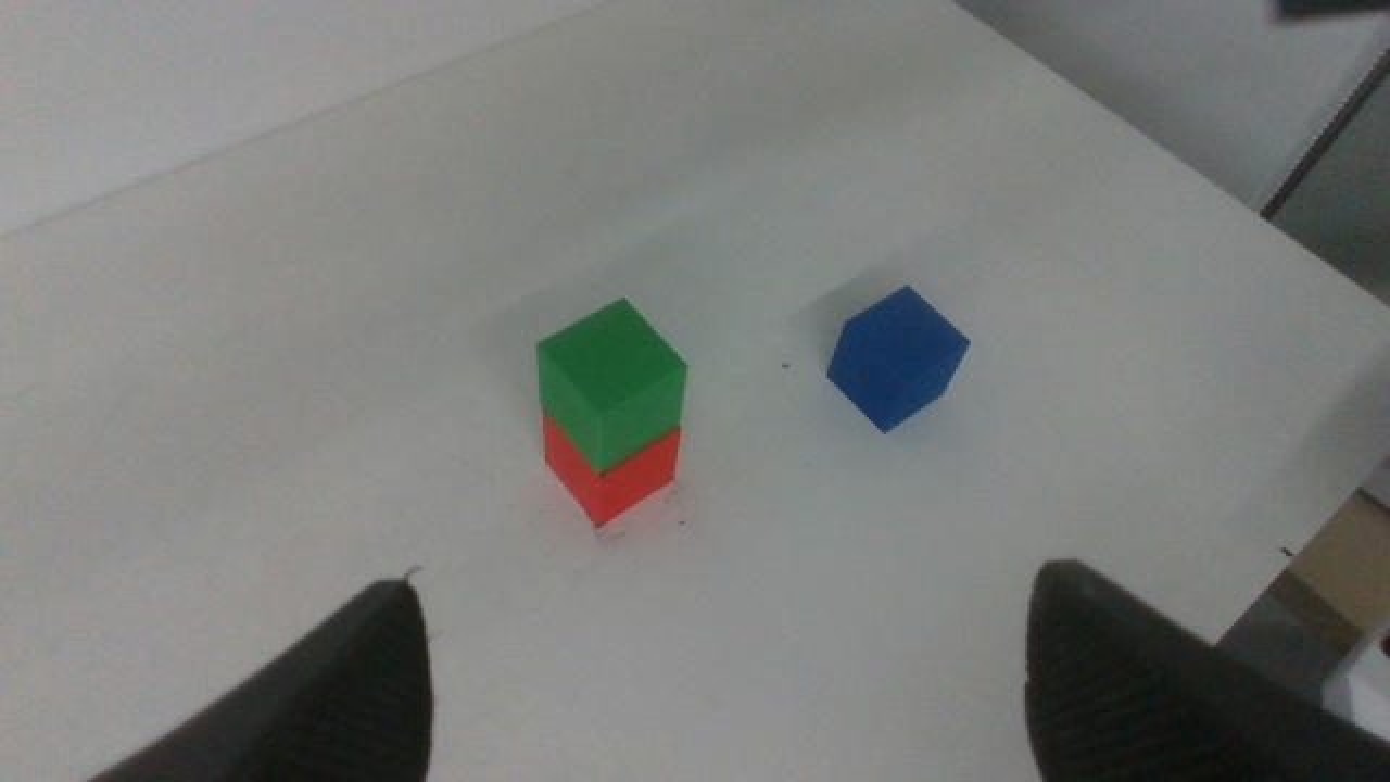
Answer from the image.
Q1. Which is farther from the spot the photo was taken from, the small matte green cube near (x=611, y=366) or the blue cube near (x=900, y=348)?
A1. The blue cube is farther.

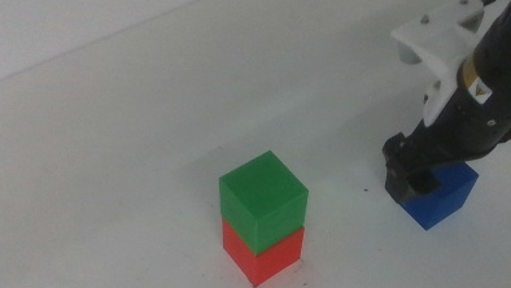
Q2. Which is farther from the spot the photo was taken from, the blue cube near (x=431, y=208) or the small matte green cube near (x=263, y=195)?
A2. The blue cube is farther.

